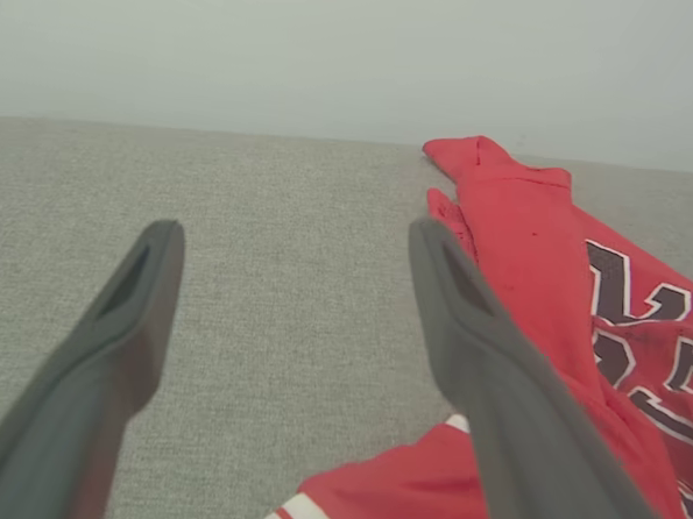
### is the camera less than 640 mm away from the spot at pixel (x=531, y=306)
Yes

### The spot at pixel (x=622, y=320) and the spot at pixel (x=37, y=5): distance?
583 mm

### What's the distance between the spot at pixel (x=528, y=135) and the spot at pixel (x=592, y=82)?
88 mm

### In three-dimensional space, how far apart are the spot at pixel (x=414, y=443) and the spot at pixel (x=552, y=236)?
155 mm

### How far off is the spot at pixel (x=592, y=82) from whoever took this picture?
621 mm

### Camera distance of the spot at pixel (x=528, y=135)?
658 mm

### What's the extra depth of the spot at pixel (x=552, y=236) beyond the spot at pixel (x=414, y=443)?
93 mm

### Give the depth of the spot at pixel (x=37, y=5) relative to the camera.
533 mm

